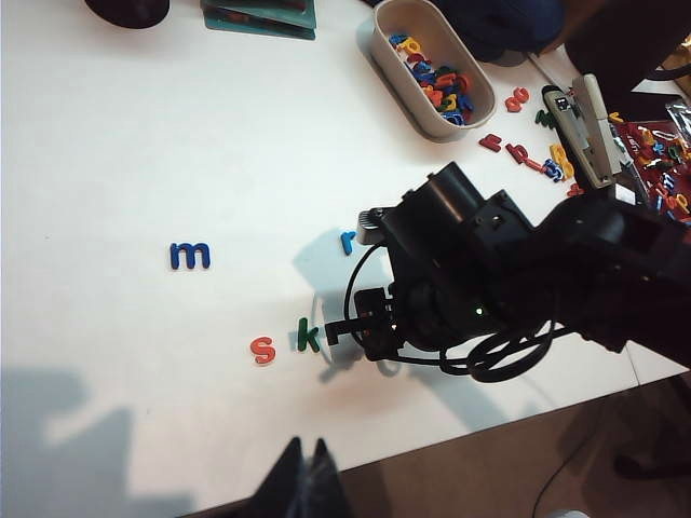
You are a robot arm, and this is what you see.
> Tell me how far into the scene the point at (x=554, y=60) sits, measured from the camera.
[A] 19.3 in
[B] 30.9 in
B
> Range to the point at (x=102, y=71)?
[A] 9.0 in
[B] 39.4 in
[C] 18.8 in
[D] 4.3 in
C
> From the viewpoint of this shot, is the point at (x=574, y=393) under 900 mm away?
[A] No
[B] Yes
B
